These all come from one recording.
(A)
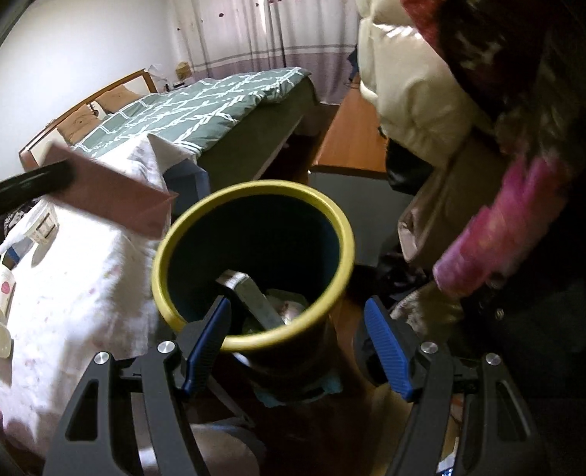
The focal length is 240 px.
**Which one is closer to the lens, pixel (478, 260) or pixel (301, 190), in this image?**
pixel (478, 260)

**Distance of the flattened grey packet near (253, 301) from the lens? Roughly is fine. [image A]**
approximately 34 centimeters

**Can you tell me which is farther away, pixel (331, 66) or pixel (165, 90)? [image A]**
pixel (165, 90)

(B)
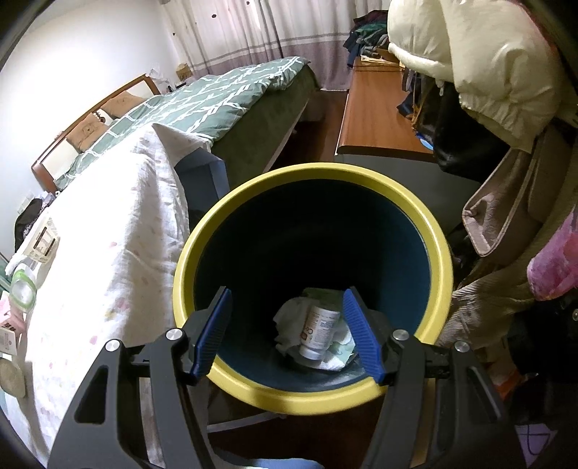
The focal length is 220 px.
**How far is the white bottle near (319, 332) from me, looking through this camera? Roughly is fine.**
approximately 30 centimeters

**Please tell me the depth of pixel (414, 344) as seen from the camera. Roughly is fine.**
approximately 7 centimeters

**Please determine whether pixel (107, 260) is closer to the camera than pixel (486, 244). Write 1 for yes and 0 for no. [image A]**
0

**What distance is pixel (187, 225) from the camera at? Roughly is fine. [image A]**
approximately 30 centimeters

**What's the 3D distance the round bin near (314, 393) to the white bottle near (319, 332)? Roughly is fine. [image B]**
approximately 20 centimeters

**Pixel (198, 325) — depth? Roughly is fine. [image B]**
approximately 8 centimeters

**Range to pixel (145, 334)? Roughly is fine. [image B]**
approximately 13 centimeters

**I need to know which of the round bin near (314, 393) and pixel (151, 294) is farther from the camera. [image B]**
pixel (151, 294)

